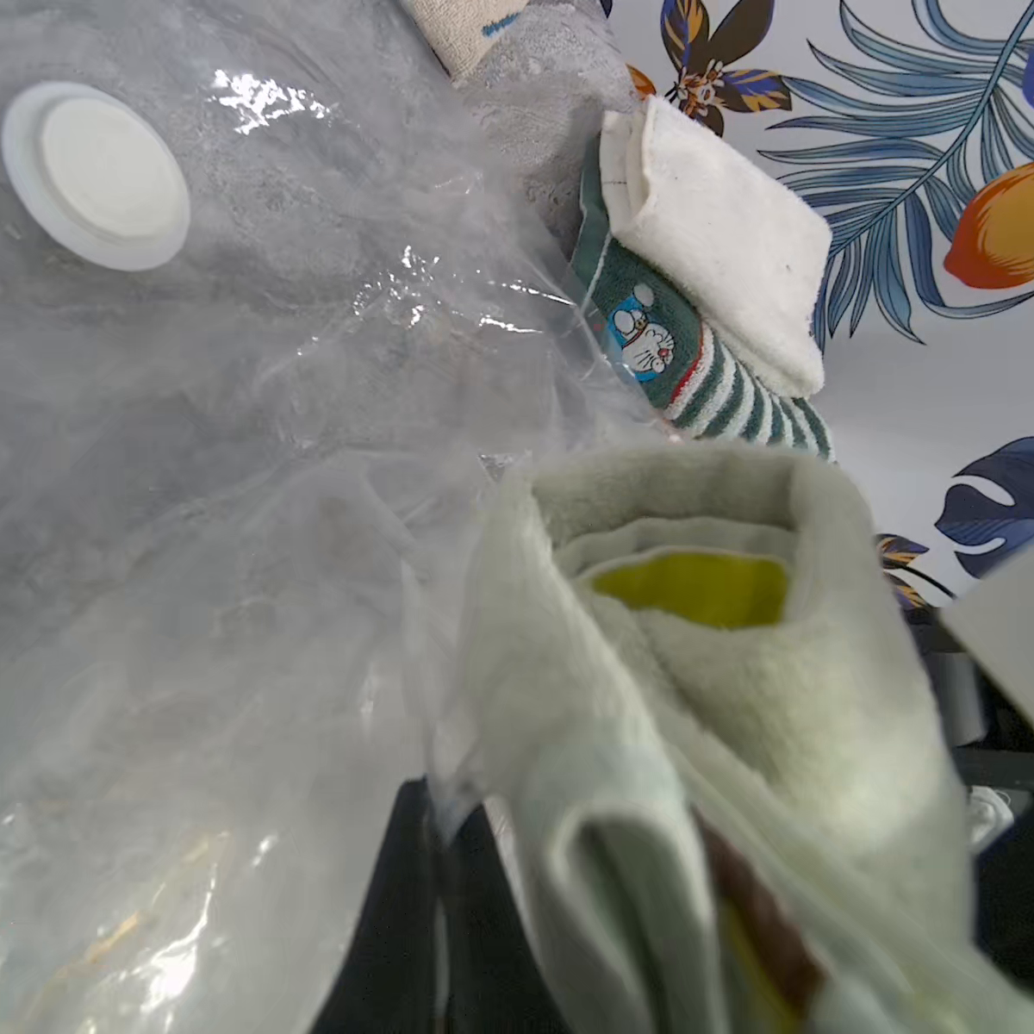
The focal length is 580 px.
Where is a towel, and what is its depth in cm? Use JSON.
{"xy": [706, 217], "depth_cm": 33.5}
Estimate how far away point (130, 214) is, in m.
0.195
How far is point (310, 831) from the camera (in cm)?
20.4
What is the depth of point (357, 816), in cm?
21.6
